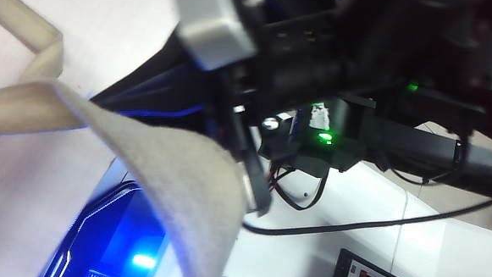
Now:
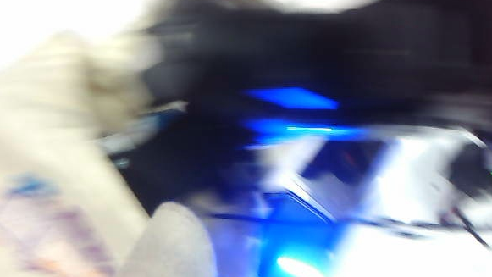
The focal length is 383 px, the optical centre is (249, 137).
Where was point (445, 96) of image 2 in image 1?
moved
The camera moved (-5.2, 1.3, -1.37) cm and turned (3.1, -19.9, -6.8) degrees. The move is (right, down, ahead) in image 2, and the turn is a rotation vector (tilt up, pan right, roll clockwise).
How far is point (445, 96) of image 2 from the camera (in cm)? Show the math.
Match in image 1: it moved, so can't triangulate
Depth by eye ≈ 15.1 cm
